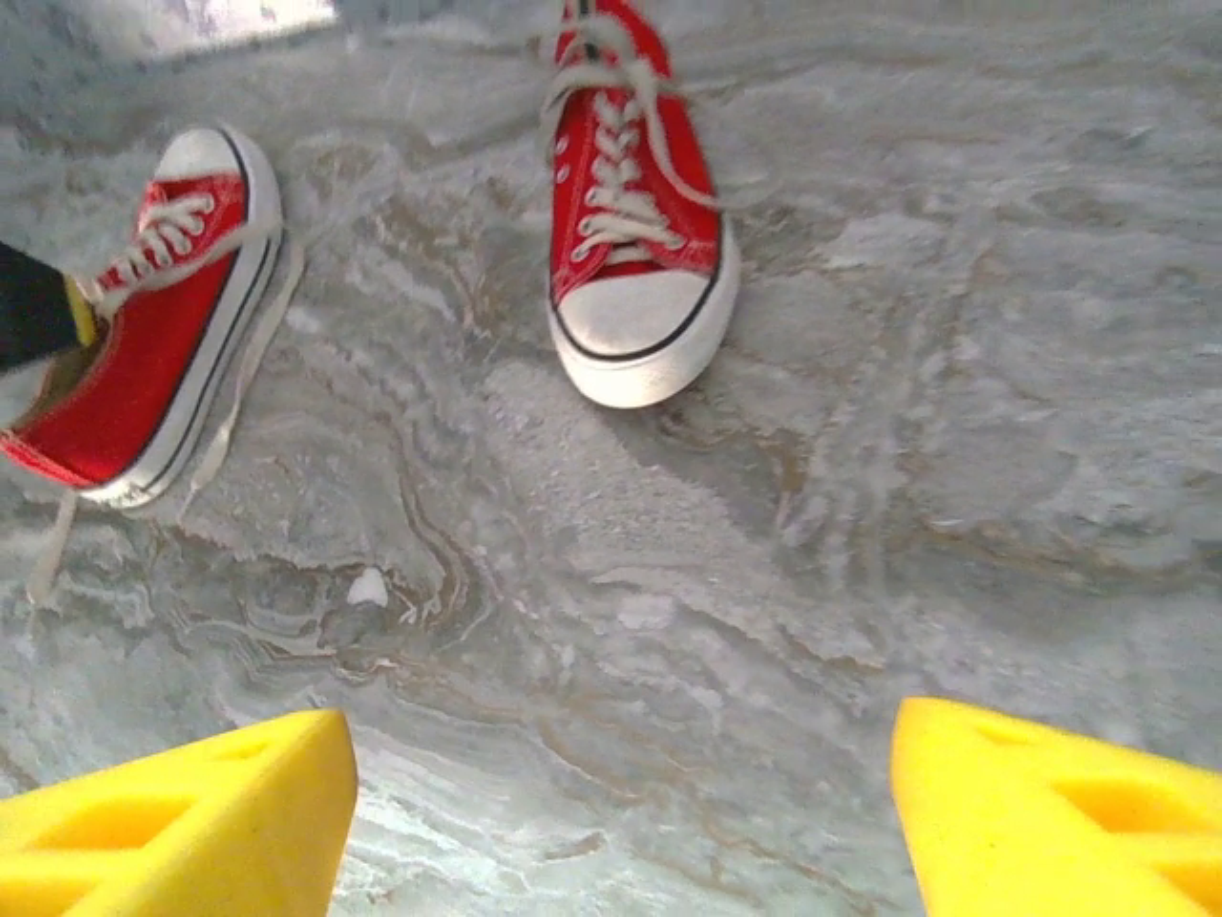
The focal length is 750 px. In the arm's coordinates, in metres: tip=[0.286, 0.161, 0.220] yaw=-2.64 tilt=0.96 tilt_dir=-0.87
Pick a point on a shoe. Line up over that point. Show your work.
Shoe: pixel (646, 266)
Going straight down, the gripper lands at: (780, 810)
Error right in the picture ≈ -0.029 m
Error up in the picture ≈ 0.220 m
Picture right, in the arm's axes = (cos(yaw), sin(yaw)) = (cos(-2.64), sin(-2.64)) = (-0.877, -0.481)
Picture up, in the arm's axes = (-sin(yaw), cos(yaw)) = (0.481, -0.877)
Move = error right · picture right + error up · picture up = -0.029 · (-0.877, -0.481) + 0.220 · (0.481, -0.877) = (0.131, -0.179) m
Goal = tip + move = (0.286, 0.161) + (0.131, -0.179) = (0.417, -0.018) m
Length of the move = √(0.131² + (-0.179)²) = 0.222 m
Lined up before the move (within 0.02 m)? 0.222 ≥ 0.02, so no
